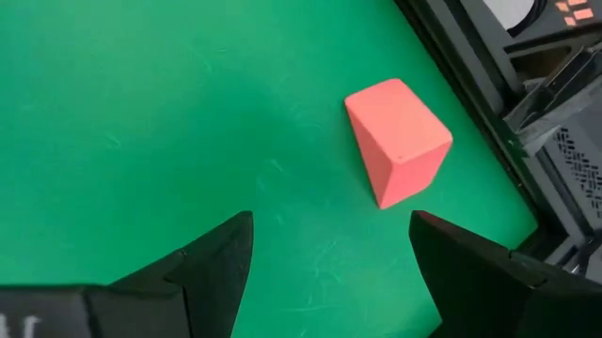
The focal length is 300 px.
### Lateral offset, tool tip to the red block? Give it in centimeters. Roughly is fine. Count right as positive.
3

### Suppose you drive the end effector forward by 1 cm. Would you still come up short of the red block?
yes

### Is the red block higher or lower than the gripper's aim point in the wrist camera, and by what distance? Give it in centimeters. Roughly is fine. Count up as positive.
2

